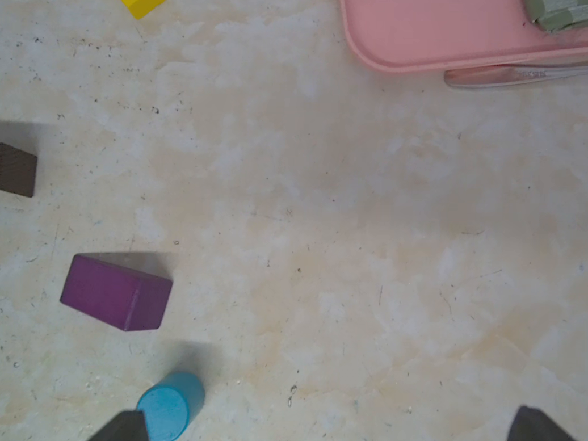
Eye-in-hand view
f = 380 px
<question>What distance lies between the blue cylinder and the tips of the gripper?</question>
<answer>Approximately 151 mm.</answer>
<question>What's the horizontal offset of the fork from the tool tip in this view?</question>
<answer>173 mm to the right.</answer>
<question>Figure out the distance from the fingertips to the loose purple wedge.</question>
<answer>Approximately 179 mm.</answer>
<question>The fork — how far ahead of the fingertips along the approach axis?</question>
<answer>Approximately 220 mm.</answer>
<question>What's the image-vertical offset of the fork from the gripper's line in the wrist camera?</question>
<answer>44 mm up.</answer>
